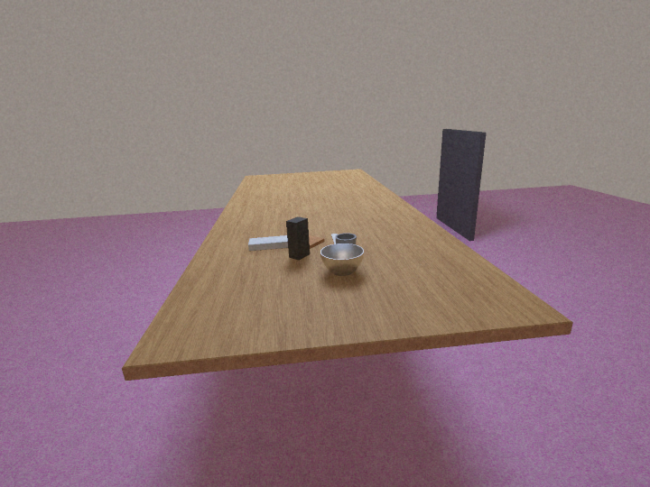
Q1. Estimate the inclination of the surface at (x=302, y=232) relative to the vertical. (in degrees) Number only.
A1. 0

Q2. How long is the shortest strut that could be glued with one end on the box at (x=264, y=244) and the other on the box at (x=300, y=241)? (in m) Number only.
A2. 0.051

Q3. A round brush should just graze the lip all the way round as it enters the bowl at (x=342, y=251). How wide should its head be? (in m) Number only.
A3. 0.107

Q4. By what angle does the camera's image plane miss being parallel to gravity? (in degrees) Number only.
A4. 20

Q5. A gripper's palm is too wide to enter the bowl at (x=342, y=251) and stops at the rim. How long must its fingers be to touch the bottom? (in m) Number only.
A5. 0.050

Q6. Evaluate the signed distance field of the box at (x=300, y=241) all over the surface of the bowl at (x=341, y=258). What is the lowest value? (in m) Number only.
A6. 0.091

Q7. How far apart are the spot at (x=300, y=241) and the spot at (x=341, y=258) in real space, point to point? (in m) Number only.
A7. 0.130

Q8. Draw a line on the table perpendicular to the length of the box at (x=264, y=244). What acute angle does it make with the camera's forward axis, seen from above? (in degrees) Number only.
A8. 7

